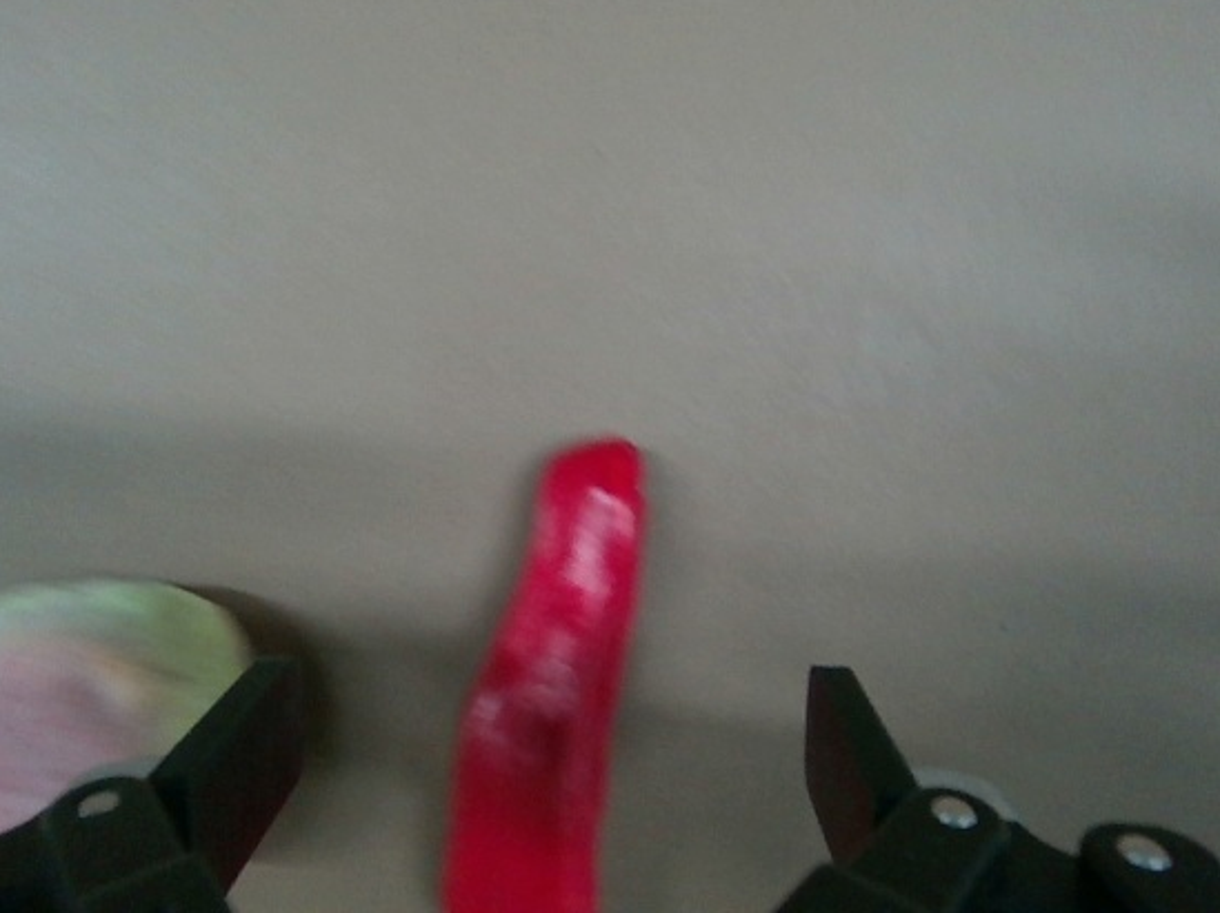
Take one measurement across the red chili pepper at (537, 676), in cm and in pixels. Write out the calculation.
Real size ≈ 3.4 cm
Edges: (481, 669), (617, 687)
Apparent size = √((617 - 481)² + (687 - 669)²) = 137 px
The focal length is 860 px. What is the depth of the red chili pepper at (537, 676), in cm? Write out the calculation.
Depth = focal length × real size / apparent size = 860 × 3.4 / 137 = 21.3 cm
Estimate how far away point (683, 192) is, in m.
0.243
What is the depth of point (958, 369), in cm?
24.9
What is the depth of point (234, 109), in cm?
23.3
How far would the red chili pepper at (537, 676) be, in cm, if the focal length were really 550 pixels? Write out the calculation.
Depth = focal length × real size / apparent size = 550 × 3.4 / 137 = 13.6 cm
